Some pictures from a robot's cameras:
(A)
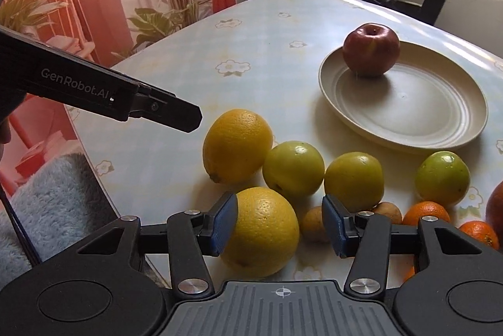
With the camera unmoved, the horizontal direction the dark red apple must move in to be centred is left.
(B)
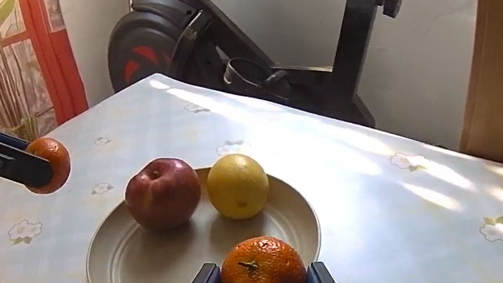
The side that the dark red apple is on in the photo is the left.
